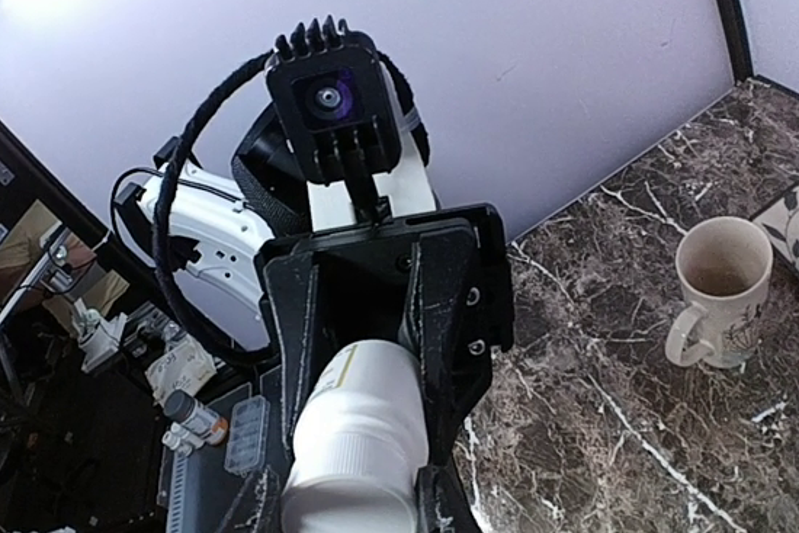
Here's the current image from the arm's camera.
Fingertips: closer than 7 in to the mug at (727, 251)?

no

Sideways adjustment for the white bottle at (362, 439)? Use a full sentence.

The side offset from the fingertips to the white bottle at (362, 439) works out to 0.1 in to the right.

Figure out the distance from the fingertips to the white cap at (349, 497). Use a full sentence.

The white cap at (349, 497) lies roughly 0.5 in from the fingertips.

I want to point straight at the white bottle at (362, 439). In my camera view, up or down? Use a full sentence.

In the wrist camera frame, the gripper points at the white bottle at (362, 439) by going up.

